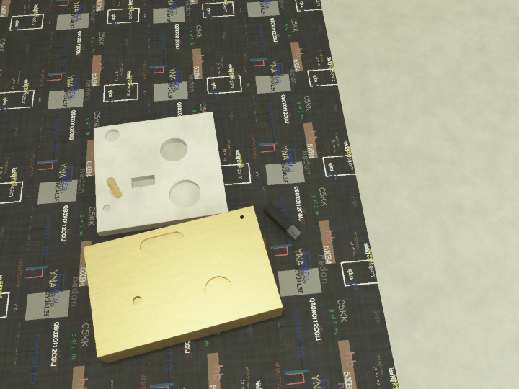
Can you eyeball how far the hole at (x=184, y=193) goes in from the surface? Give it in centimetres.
0.8
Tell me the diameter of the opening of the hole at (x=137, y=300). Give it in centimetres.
1.1
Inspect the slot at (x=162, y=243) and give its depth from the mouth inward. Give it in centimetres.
0.4
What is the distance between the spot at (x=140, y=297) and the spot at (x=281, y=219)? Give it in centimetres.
19.5
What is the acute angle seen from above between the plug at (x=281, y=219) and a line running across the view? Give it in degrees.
46
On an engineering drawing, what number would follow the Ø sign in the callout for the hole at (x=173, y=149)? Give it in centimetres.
3.7
